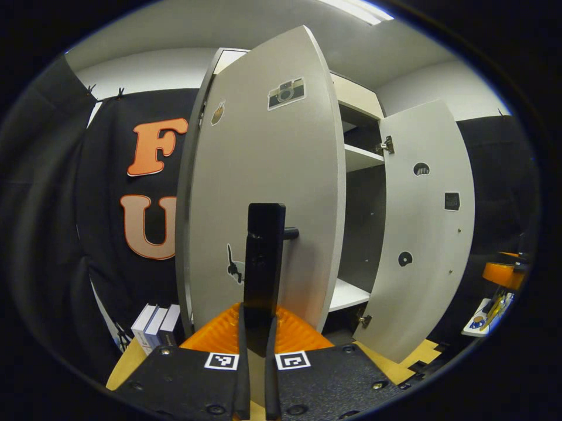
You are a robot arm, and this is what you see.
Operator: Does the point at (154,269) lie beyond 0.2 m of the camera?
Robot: yes
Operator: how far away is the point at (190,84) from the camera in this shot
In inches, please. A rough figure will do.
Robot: That's 14 in.
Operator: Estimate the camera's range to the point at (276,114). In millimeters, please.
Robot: 125 mm or so.
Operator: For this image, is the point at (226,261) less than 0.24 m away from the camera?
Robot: yes
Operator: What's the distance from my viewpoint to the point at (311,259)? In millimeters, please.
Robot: It's 108 mm away.
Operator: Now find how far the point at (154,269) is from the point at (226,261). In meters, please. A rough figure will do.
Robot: My estimate is 0.34 m.
